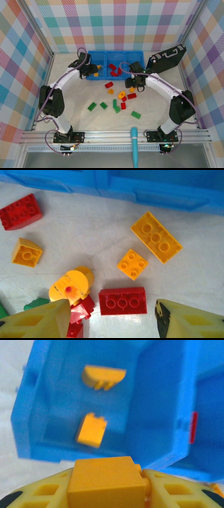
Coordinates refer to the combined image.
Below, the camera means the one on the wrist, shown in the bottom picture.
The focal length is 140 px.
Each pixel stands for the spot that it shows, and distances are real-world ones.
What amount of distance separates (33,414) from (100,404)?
0.422 feet

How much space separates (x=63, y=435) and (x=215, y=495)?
186 millimetres

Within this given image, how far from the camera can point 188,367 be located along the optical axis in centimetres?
15.3

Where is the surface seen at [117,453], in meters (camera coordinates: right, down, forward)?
(0.012, 0.048, 0.229)

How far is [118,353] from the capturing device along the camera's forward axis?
0.806ft

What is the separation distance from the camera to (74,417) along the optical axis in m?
0.212

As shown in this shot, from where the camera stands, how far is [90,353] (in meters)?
0.227

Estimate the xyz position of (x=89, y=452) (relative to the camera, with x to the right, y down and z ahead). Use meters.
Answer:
(-0.026, 0.035, 0.171)

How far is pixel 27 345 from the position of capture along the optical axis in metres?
0.196

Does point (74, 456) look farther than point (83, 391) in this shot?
No

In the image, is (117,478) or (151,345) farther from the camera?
(151,345)

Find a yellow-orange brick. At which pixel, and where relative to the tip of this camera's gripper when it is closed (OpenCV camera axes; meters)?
(105,480), offset (-0.003, -0.005, -0.020)

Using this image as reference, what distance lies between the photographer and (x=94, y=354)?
0.229 meters

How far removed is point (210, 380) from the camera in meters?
0.278

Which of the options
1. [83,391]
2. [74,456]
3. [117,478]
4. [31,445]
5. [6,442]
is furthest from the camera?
[83,391]

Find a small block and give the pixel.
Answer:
(91, 430)

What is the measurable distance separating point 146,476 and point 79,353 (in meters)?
0.214

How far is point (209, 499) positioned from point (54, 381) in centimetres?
21.1

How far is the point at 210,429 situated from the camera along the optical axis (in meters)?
0.254
